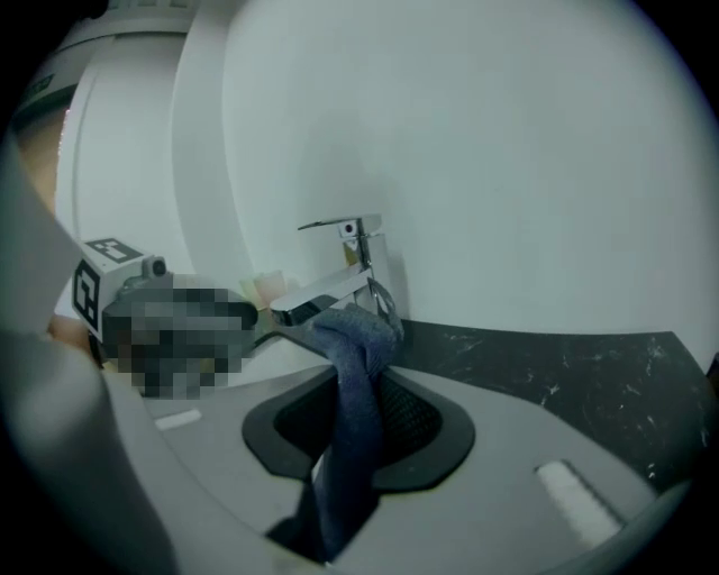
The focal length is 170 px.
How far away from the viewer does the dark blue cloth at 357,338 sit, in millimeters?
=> 94 millimeters.
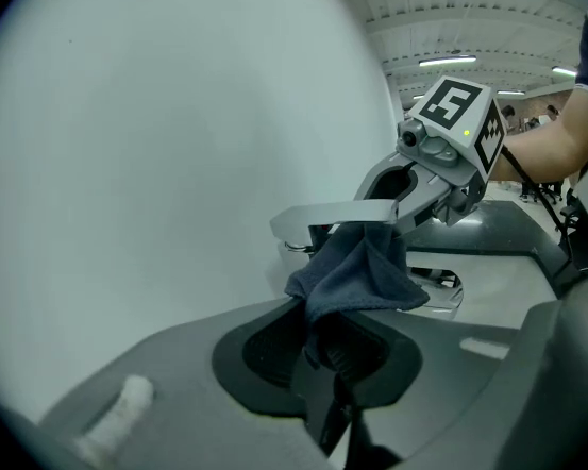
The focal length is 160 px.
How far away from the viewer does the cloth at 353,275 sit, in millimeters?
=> 108 millimeters.
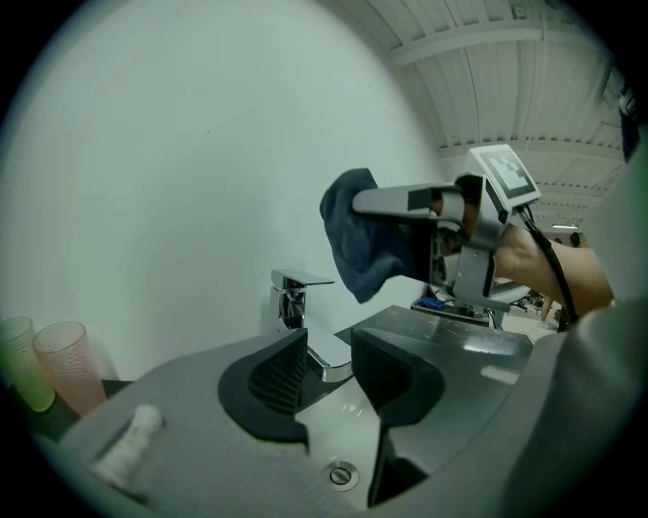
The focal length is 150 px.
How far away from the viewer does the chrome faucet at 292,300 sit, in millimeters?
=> 191 millimeters.
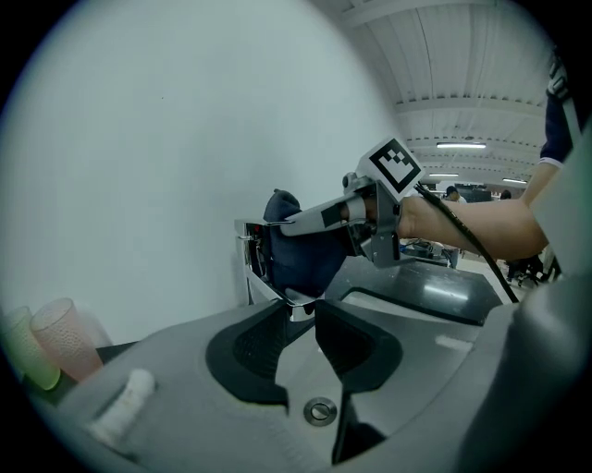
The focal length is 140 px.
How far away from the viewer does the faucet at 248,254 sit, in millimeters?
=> 169 millimeters.
